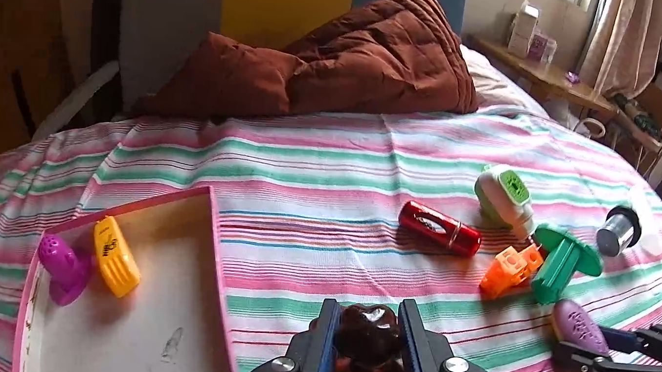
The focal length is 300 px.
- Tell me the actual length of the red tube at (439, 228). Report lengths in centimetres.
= 7
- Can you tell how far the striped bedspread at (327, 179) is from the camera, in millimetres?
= 285
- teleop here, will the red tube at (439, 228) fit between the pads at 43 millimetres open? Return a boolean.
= True
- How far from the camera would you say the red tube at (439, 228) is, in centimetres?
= 24
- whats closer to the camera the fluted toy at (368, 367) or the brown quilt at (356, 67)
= fluted toy
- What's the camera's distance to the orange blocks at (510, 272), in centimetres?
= 20
